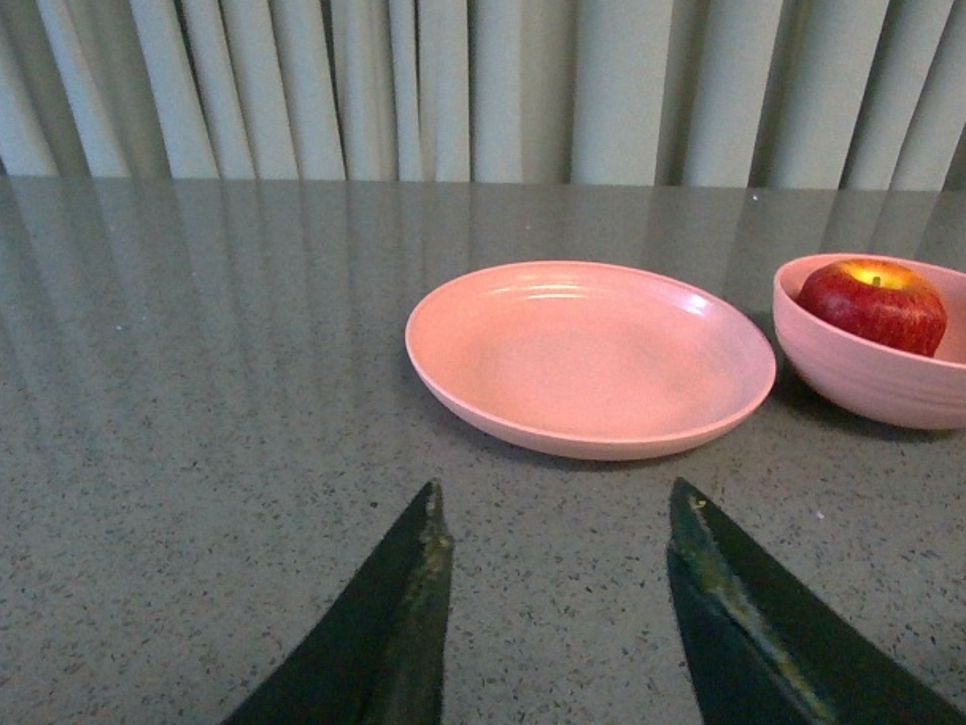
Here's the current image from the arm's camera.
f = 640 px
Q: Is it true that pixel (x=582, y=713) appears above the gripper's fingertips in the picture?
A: No.
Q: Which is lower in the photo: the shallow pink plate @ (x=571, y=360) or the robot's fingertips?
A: The robot's fingertips are lower in the photo.
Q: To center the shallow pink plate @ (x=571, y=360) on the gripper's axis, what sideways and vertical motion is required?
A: Aligning the claw with the shallow pink plate @ (x=571, y=360) in gripper coordinates takes 4.0 cm to the right and 11.6 cm down.
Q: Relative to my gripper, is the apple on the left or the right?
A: To reach the apple, the hand has to go right.
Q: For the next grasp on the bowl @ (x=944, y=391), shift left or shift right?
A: With the gripper as reference, the bowl sits to the right.
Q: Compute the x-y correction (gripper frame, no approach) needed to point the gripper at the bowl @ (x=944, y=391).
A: The alignment correction needed for the bowl @ (x=944, y=391) in the gripper's own frame is 19.0 cm to the right and 8.1 cm down.
